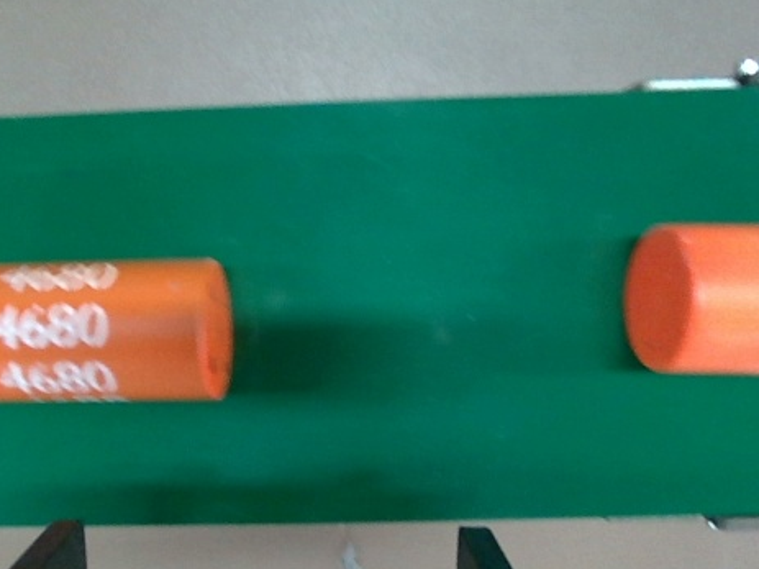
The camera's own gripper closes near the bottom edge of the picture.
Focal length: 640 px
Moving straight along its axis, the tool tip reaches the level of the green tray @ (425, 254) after 6.1 cm.
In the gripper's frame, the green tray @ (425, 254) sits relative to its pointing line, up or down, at 7.2 cm up.
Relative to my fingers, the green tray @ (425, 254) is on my right.
